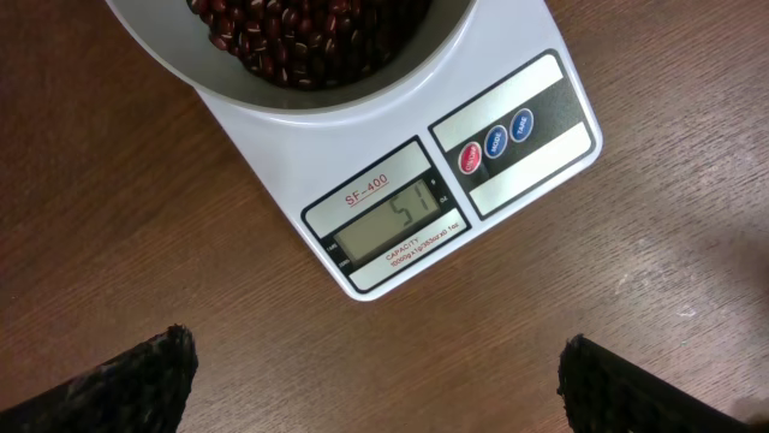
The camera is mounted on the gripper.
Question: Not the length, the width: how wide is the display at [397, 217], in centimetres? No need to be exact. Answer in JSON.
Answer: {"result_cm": 2}

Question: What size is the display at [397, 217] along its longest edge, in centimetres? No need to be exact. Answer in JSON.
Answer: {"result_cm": 5}

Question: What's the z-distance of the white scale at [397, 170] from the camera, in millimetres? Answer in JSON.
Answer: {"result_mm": 188}

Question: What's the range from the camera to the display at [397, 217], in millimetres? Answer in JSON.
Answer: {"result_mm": 195}

